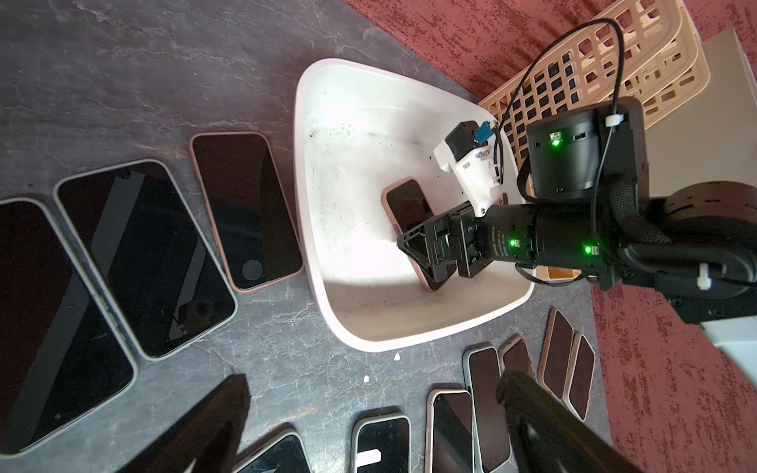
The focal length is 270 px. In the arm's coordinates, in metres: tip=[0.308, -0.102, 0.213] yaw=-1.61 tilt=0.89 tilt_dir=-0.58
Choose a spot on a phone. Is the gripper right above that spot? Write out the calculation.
Phone: pixel (235, 166)
Where the gripper would land: (265, 338)
Error right in the image ≈ -0.046 m
Error up in the image ≈ 0.155 m
Image right, in the arm's axes = (cos(yaw), sin(yaw)) = (cos(-1.61), sin(-1.61)) = (-0.039, -0.999)
Image up, in the arm's axes = (-sin(yaw), cos(yaw)) = (0.999, -0.039)
Move = error right * image right + error up * image up = -0.046 * (-0.039, -0.999) + 0.155 * (0.999, -0.039) = (0.157, 0.040) m
Target = tip + move = (0.308, -0.102) + (0.157, 0.040) = (0.465, -0.062) m
Distance to move = sqrt(0.157^2 + 0.040^2) = 0.162 m
Lined up (within 0.02 m)? 0.162 >= 0.02, so no
